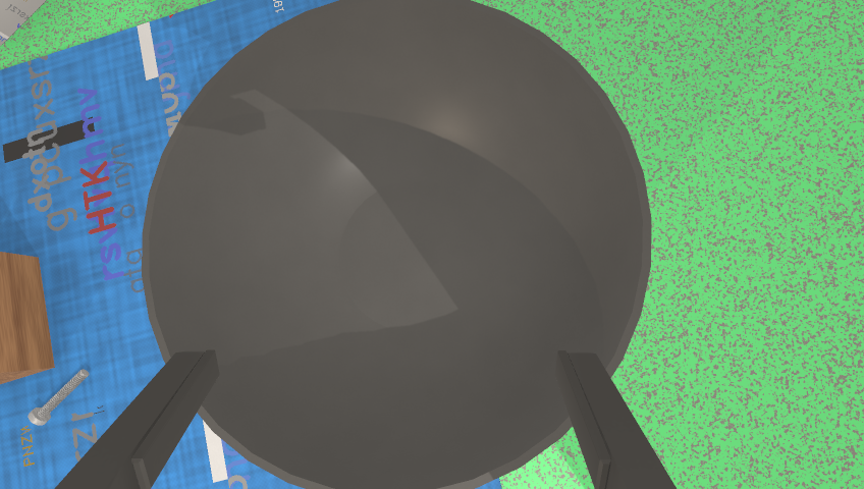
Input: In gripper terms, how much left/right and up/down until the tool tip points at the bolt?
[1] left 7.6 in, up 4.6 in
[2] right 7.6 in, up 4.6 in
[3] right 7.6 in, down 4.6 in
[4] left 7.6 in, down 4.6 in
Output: [4] left 7.6 in, down 4.6 in
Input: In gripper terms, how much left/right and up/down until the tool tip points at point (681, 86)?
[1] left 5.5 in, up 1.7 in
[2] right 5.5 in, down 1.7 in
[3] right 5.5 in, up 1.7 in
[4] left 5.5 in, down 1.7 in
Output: [3] right 5.5 in, up 1.7 in
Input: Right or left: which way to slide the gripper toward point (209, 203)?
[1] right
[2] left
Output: [2] left
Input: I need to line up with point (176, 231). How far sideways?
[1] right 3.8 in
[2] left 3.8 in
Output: [2] left 3.8 in
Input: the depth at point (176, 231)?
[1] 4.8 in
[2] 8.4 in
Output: [2] 8.4 in
